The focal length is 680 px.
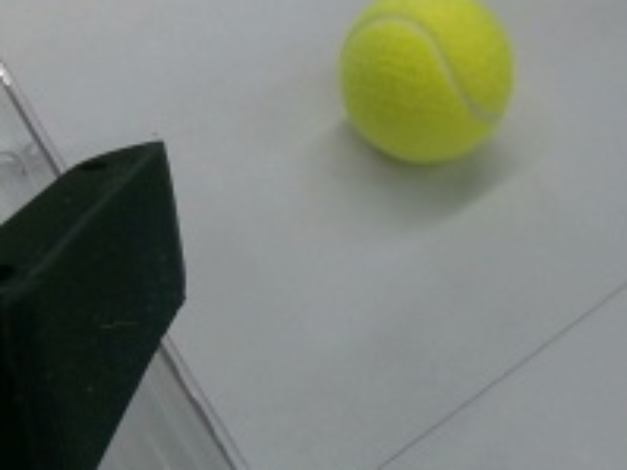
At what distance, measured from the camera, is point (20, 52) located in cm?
32.2

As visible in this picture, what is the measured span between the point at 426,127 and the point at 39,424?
0.188m

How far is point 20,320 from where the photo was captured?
0.070m

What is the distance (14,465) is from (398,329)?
0.162 m

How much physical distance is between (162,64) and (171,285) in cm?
23.3

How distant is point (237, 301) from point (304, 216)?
44mm

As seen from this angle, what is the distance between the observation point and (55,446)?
2.96 inches

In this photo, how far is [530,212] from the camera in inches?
10.12

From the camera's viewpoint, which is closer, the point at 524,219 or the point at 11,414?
the point at 11,414

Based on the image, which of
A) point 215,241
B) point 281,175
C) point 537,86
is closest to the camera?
point 215,241

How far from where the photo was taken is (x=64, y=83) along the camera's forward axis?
1.010 feet

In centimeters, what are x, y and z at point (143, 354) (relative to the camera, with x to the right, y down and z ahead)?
(-2.2, 1.6, 9.3)

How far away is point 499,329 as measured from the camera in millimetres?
226

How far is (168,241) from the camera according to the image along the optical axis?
0.332 feet

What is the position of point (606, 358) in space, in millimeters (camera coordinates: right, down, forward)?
(99, 42, 218)

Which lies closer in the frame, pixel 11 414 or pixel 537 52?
pixel 11 414

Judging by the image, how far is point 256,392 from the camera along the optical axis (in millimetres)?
213

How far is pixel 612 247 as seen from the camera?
247 mm

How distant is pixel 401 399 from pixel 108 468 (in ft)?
0.283

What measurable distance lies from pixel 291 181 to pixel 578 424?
0.137m

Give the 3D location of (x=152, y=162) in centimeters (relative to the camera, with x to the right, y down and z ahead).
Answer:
(-2.1, -1.0, 9.6)

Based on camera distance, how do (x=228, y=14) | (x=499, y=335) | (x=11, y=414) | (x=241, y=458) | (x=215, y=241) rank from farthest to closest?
(x=228, y=14) > (x=215, y=241) > (x=499, y=335) > (x=241, y=458) > (x=11, y=414)

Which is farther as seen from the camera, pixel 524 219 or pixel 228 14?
pixel 228 14
